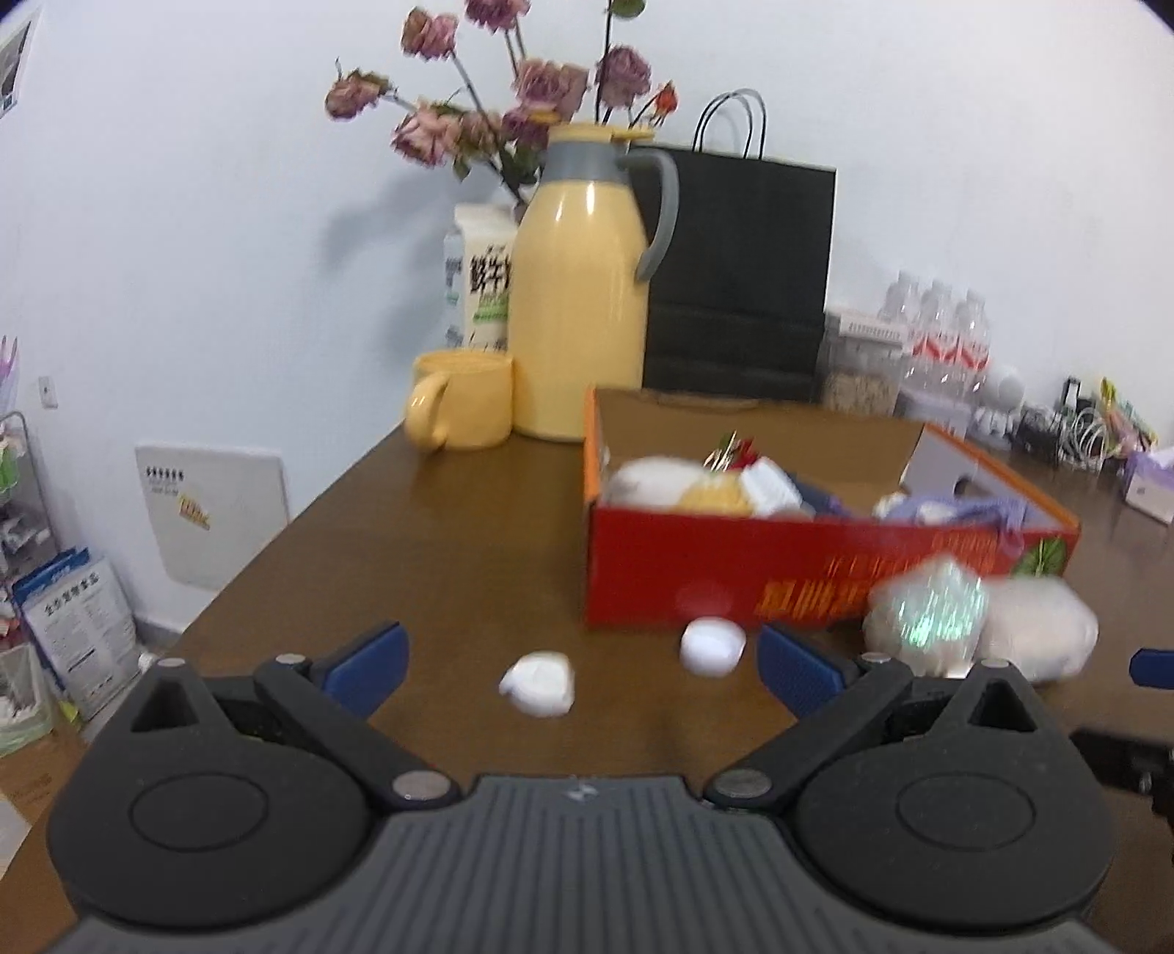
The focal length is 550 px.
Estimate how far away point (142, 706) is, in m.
0.064
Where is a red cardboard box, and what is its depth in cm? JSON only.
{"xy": [654, 564], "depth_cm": 25.2}
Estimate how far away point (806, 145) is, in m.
0.606
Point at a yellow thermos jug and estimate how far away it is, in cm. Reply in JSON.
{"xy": [585, 260], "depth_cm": 46.6}
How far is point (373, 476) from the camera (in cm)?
43.4
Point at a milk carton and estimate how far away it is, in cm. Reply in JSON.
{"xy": [478, 243], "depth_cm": 53.7}
